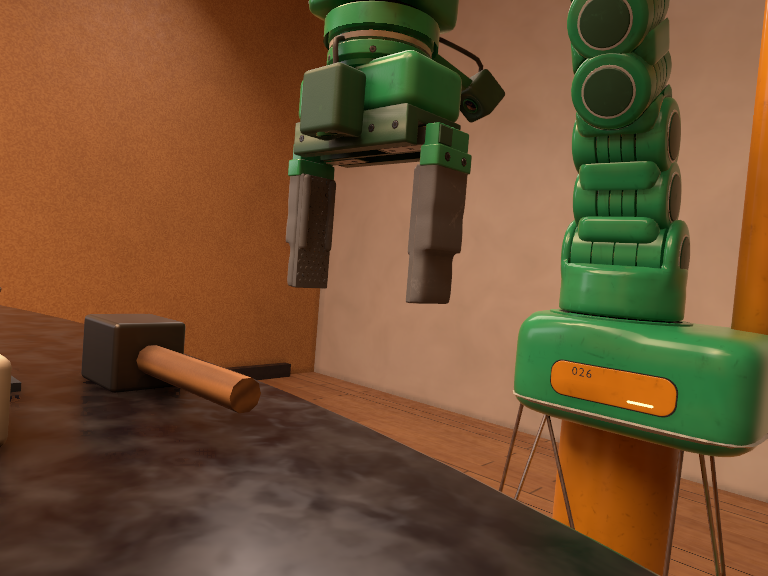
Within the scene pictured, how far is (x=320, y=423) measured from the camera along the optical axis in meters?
0.47

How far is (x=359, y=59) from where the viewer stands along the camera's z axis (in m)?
0.31

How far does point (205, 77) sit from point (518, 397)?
3.58m

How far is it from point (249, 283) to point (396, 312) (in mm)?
1099

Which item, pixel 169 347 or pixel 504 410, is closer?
pixel 169 347

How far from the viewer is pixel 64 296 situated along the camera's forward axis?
3202 millimetres

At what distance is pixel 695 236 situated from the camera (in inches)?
107.62

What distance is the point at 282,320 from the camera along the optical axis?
14.277 ft

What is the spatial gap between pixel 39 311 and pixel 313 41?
9.018 ft

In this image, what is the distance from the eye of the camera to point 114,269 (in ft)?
11.13

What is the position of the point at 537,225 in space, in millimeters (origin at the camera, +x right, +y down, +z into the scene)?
(907, -369, 3304)

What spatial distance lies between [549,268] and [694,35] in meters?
1.36

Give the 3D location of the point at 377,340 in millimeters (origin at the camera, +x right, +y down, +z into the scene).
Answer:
(-48, 390, 4155)

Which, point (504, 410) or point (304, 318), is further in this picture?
point (304, 318)

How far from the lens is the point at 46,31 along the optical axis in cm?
302.4

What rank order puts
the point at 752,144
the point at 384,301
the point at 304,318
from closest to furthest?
the point at 752,144, the point at 384,301, the point at 304,318

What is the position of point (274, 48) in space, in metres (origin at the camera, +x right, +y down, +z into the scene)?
(-0.800, -1.750, 4.087)

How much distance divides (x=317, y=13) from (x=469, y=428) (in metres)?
3.19

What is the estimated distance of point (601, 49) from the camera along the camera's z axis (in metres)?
0.68

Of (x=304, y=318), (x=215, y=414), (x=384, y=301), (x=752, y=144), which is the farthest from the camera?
(x=304, y=318)

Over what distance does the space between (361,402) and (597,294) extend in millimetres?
3103

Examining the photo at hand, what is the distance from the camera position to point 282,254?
4298mm

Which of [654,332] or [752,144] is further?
[752,144]
